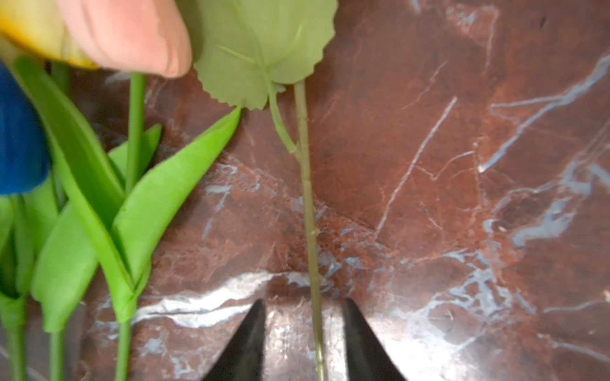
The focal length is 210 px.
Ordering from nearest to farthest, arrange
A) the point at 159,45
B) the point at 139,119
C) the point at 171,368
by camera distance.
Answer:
the point at 159,45, the point at 139,119, the point at 171,368

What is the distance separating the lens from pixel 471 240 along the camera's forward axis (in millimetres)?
88

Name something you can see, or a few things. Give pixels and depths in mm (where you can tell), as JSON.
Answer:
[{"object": "leaf", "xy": [264, 43]}, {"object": "sunflower stem", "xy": [308, 204], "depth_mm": 94}]

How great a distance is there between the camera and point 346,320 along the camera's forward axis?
8.2 cm

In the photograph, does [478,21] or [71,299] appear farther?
[71,299]

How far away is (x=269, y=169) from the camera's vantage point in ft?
0.31

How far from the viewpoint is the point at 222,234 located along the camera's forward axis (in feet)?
0.33

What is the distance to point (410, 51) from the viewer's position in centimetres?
8.3

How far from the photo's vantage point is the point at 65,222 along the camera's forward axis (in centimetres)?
9.3

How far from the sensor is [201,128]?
0.10 metres

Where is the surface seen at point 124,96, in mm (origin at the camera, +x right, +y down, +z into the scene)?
(-83, -40, 99)

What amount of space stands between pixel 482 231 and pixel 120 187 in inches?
6.01

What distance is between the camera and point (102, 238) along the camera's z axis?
9.0 cm

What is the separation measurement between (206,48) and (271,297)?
107mm

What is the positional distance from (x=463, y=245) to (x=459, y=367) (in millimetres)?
52

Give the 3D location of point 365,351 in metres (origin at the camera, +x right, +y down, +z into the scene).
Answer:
(0.019, 0.046, 0.064)

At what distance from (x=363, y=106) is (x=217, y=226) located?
8.3 cm
